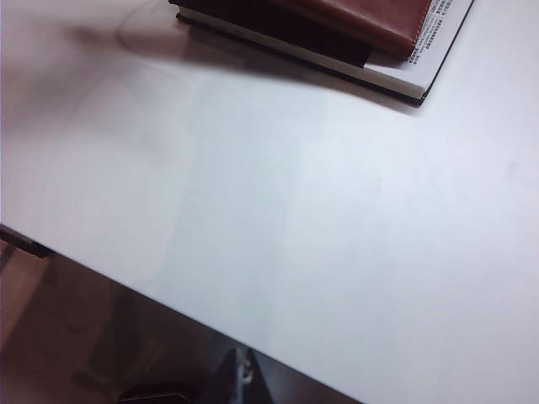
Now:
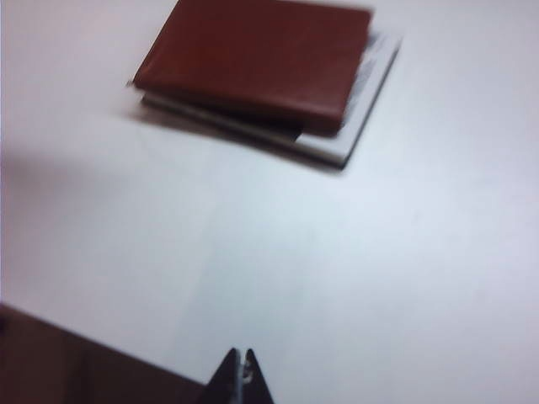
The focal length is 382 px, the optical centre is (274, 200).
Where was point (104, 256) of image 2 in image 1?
[138, 198]
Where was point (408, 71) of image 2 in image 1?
out of view
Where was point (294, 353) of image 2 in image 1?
[348, 322]
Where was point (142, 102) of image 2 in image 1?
[177, 18]
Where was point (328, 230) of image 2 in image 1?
[397, 181]
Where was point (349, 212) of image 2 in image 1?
[424, 160]
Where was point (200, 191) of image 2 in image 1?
[245, 128]
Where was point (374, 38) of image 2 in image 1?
out of view
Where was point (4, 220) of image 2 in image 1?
[33, 153]
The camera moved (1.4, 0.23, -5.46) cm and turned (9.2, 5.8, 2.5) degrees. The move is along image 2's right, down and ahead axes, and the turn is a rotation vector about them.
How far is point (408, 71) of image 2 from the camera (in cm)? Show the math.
In image 1: out of view, so can't triangulate
Depth ≈ 42.7 cm
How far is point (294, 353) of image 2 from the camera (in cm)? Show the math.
In image 1: (348, 322)
Lens distortion: small
Without the rotation = (348, 322) rotated by (-9.2, -5.8, -2.5) degrees = (319, 389)
Shift in y = 389 - 353 = 36 px
Pixels from centre = 389 - 200 = 189 px
Depth = (focal length · move down - pixels from centre · move ahead) / shift = (382 · 0.23 - 189 · (-5.46)) / 36 = (87.86 - (-1031.94)) / 36 = 1119.8 / 36 = 31.1 cm
